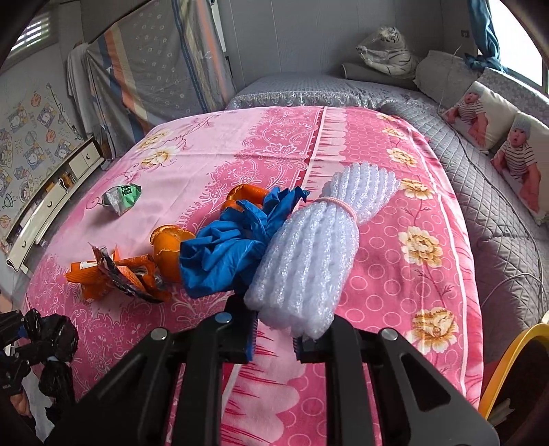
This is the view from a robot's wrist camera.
Question: Of the spot at (153,92) and the blue glove at (233,247), is the latter farther from the camera? Yes or no?
Answer: No

Question: Of the spot at (329,188) and the spot at (221,191), which lies nearer to the camera? Tell me briefly.
Answer: The spot at (329,188) sits closer.

Question: For this image, determine the depth of the spot at (95,230). Roughly is fine. Tell me briefly.
Answer: 26 cm.

Question: How far is the spot at (422,150) from me, looking through this camera? Roughly is fine. Tell me briefly.
Answer: Roughly 31 cm from the viewpoint.

